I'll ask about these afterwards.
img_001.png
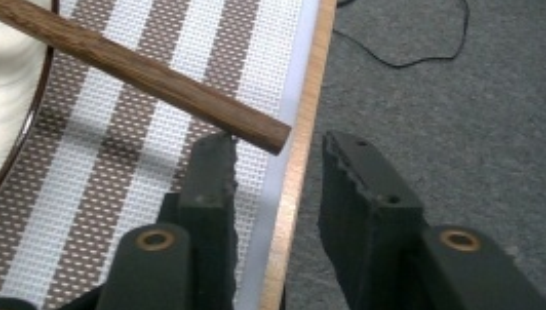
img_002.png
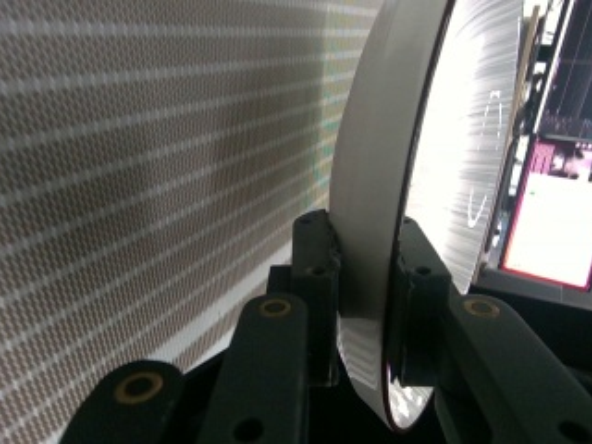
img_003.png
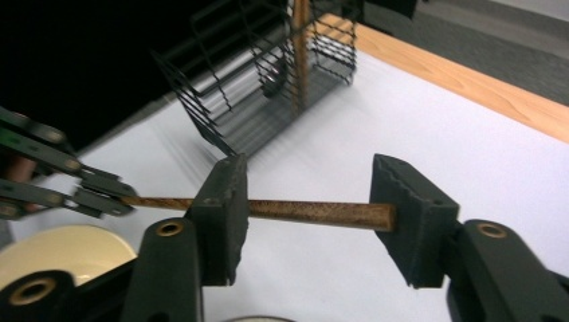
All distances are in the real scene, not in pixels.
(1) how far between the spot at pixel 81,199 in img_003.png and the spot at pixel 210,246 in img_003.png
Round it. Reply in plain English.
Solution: I'd say 16 centimeters.
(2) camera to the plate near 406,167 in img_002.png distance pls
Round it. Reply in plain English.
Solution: I'd say 8 centimeters.
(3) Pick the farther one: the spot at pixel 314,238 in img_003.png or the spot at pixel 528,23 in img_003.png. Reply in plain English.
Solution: The farther one is the spot at pixel 528,23 in img_003.png.
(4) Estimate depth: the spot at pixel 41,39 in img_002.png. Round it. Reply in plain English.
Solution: About 10 centimeters from the camera.
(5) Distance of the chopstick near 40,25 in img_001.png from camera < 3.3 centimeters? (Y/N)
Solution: N
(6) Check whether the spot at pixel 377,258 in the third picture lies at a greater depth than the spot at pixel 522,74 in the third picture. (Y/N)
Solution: N
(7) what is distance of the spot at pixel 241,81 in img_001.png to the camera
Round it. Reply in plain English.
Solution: Close to 14 centimeters.
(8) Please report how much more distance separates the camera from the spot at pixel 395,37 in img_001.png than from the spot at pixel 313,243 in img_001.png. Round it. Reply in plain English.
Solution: It's 17 centimeters deeper.
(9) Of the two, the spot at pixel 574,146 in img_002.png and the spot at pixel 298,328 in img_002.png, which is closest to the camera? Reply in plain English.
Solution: Closer: the spot at pixel 298,328 in img_002.png
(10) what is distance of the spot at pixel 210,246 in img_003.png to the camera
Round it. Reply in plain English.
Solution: 7 centimeters from the camera.
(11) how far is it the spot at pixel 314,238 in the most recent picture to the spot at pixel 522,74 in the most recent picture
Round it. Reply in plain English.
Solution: Straight line: 141 centimeters.
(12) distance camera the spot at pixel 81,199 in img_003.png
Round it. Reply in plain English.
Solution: About 19 centimeters.
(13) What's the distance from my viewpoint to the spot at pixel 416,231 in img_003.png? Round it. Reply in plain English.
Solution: Its depth is about 7 centimeters.
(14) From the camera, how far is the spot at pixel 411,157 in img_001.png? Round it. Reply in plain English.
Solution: That's 89 centimeters.
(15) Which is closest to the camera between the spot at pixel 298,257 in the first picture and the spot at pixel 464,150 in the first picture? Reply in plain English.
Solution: The spot at pixel 298,257 in the first picture, by the look of it.
